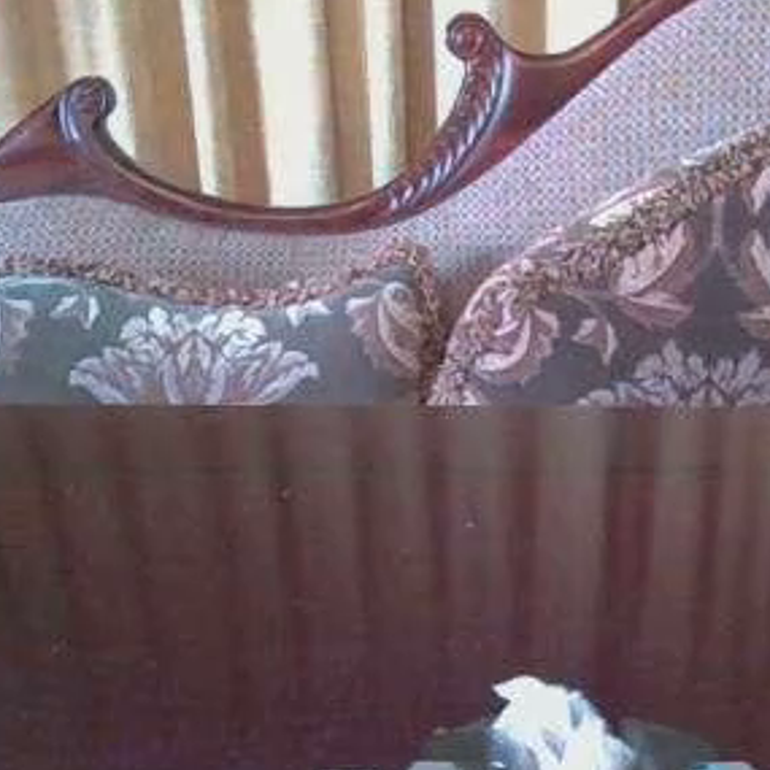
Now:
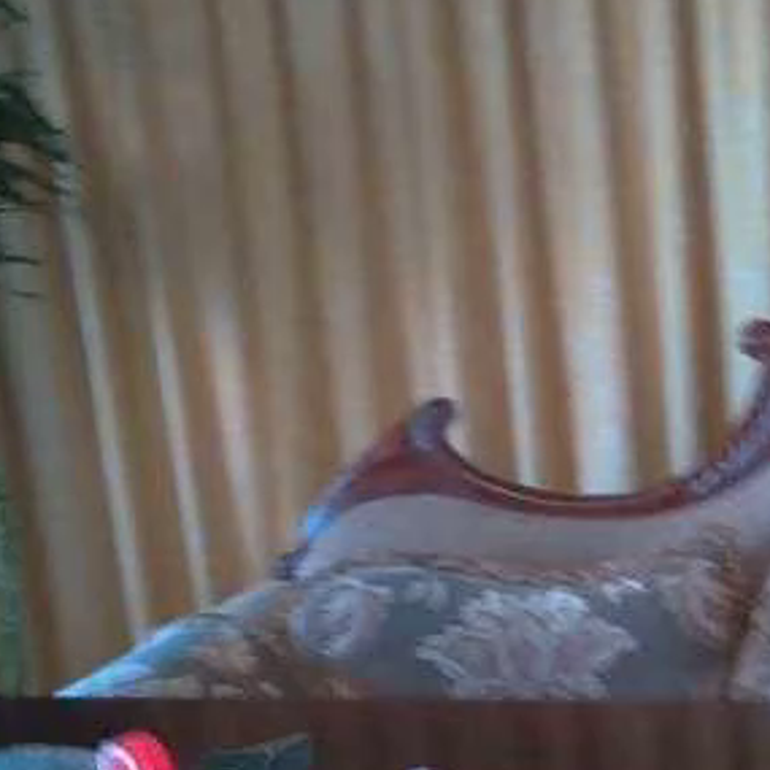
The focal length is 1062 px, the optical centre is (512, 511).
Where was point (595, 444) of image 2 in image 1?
[281, 148]
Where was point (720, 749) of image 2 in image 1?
[355, 470]
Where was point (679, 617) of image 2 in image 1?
[366, 343]
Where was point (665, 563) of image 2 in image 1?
[354, 284]
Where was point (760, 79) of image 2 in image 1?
out of view
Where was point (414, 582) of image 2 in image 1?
[64, 296]
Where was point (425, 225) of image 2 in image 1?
out of view
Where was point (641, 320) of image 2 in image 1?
[340, 8]
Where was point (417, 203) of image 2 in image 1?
out of view
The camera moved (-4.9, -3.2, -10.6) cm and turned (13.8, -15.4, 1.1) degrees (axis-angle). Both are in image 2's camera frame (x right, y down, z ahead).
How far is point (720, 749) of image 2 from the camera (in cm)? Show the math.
Match in image 1: (355, 470)
Lens distortion: small
With the camera's turn undone = (355, 470) rotated by (-13.8, 15.4, -1.1) degrees = (645, 730)
Disparity in x = 645 − 720 = -75 px
Pixels from centre = 645 − 512 = 133 px
Depth = (focal length × move right − pixels from centre × move ahead) / disparity = (1062 × (-4.9) − 133 × (-10.6)) / (-75) = (-5203.8 − (-1409.8)) / (-75) = -3794 / (-75) = 50.6 cm
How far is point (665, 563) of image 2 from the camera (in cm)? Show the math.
Match in image 1: (354, 284)
Lens distortion: small
With the camera's turn undone = (354, 284) rotated by (-13.8, 15.4, -1.1) degrees = (641, 545)
Disparity in x = 641 − 665 = -24 px
Pixels from centre = 641 − 512 = 129 px
Depth = (focal length × move right − pixels from centre × move ahead) / disparity = (1062 × (-4.9) − 129 × (-10.6)) / (-24) = (-5203.8 − (-1367.4)) / (-24) = -3836.4 / (-24) = 159.8 cm
